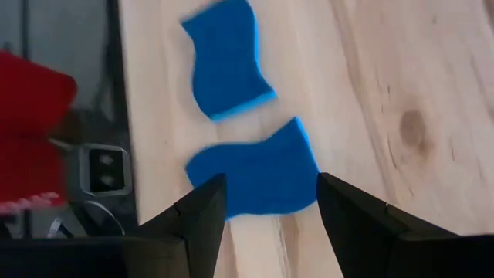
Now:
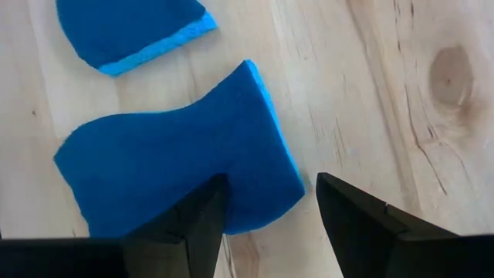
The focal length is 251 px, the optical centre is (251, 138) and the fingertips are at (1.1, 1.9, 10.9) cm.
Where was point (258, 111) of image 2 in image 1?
[301, 145]
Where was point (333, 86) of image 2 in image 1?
[344, 131]
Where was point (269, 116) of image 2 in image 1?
[308, 150]
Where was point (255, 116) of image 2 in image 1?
[299, 148]
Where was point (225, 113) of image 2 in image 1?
[283, 146]
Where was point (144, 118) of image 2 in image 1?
[237, 147]
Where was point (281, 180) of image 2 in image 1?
[311, 185]
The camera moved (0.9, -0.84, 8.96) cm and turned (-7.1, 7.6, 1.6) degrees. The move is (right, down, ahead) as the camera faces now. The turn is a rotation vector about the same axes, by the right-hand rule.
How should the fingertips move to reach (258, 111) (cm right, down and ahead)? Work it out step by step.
Match in image 1: (301, 145)
Lens distortion: small
Corrected for the turn = (301, 145) rotated by (7.1, -7.6, -1.6) degrees = (267, 113)
Disparity in x = 267 - 258 = 9 px, too small to triangulate
Depth by eye ≈ 10.6 cm
Right of the camera = (x - centre x) × depth / focal length = (258 - 251) × 10.6 / 251 = 0.3 cm
Down from the camera = (y - centre y) × depth / focal length = (111 - 138) × 10.6 / 251 = -1.1 cm
From the fingertips = (right, down, depth) - fingertips = (0.3, -1.1, 10.6) - (1.1, 1.9, 10.9) = (-0.8, -3.0, -0.3) cm
Would the fingertips close on that exact spot? no
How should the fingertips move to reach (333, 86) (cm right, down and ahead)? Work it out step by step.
Match in image 1: (344, 131)
Lens distortion: small
Corrected for the turn = (344, 131) rotated by (7.1, -7.6, -1.6) degrees = (308, 98)
Disparity in x = 308 - 333 = -25 px
Pixels from centre = 308 - 251 = 57 px
Depth = (focal length × move right - pixels from centre × move ahead) / disparity = (251 × 0.9 - 57 × 8.96) / (-25) = (225.9 - 510.72) / (-25) = -284.82 / (-25) = 11.4 cm
Right of the camera = (x - centre x) × depth / focal length = (333 - 251) × 11.4 / 251 = 3.7 cm
Down from the camera = (y - centre y) × depth / focal length = (86 - 138) × 11.4 / 251 = -2.4 cm
From the fingertips = (right, down, depth) - fingertips = (3.7, -2.4, 11.4) - (1.1, 1.9, 10.9) = (2.6, -4.3, 0.5) cm
Would the fingertips close on that exact spot? no
